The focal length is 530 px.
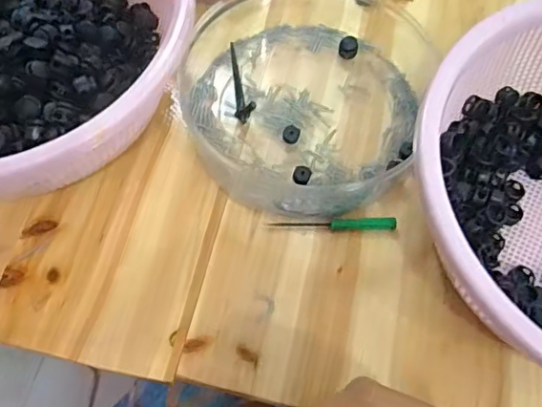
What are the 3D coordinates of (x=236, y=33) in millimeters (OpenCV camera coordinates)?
(-32, -155, 487)

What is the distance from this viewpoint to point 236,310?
14.85 inches

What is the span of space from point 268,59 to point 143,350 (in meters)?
0.264

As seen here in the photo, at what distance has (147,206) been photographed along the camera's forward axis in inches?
16.19

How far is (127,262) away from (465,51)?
0.914 ft

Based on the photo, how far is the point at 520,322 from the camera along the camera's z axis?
0.275m

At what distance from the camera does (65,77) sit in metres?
0.383

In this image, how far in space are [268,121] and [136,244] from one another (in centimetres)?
14.5

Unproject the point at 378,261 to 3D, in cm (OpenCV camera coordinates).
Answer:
(8.0, 4.3, 39.5)

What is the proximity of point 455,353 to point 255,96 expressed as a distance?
0.831 ft

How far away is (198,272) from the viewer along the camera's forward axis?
0.389m

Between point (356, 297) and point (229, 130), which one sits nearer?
point (356, 297)

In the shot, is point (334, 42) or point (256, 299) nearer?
point (256, 299)

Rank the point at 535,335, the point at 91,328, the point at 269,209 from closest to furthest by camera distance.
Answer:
the point at 535,335
the point at 91,328
the point at 269,209

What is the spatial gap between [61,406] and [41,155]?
0.892 m

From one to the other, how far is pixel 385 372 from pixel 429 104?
180 mm

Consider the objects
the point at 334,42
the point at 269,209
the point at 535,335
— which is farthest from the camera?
the point at 334,42

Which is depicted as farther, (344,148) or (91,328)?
(344,148)

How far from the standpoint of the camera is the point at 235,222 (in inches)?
16.00

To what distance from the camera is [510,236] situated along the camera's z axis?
399 millimetres

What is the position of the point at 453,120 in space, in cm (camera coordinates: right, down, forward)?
(14.0, -6.3, 40.8)

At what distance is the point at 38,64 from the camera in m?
0.381

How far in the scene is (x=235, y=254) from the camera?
1.294ft
